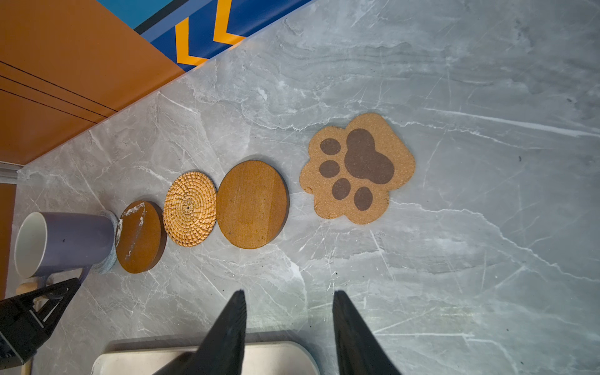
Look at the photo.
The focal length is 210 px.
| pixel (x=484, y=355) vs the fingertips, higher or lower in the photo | Lower. |
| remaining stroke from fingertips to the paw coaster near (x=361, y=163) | 16.4 cm. |
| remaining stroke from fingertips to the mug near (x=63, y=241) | 17.3 cm. |
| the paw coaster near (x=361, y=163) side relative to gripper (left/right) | Right. |
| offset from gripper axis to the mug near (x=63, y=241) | Left: 33.8 cm, then down: 12.0 cm. |
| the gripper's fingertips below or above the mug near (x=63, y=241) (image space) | Below. |
